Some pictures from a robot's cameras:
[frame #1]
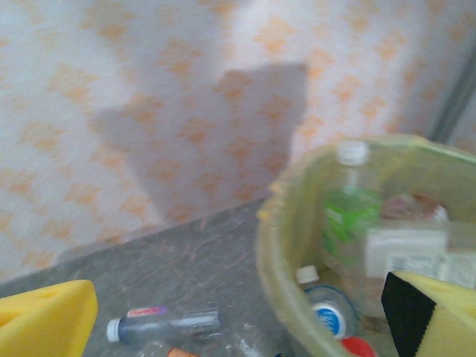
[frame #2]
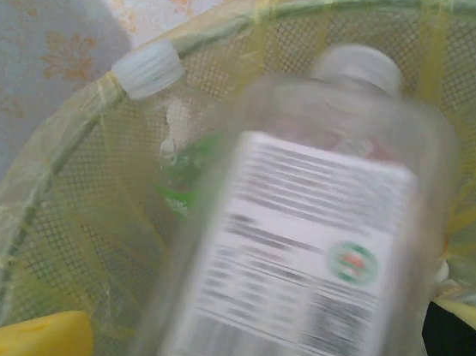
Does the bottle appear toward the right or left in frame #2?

Right.

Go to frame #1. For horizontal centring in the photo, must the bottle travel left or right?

Right.

